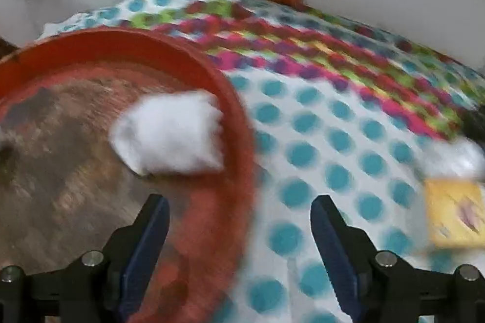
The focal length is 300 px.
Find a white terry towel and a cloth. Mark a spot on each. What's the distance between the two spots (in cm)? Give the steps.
White terry towel: pixel (163, 132), depth ≈ 18.8 cm
Cloth: pixel (293, 67), depth ≈ 30.6 cm
Difference in the image plane ≈ 12.3 cm
Depth difference = 30.6 − 18.8 = 11.8 cm
Distance = √(difference in the image plane² + depth difference²) = √(12.3² + 11.8²) = 17.0 cm
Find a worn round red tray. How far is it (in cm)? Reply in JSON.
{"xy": [196, 269], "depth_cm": 17.0}
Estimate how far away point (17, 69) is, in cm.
26.6
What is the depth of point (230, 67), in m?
0.303
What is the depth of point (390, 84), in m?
0.295
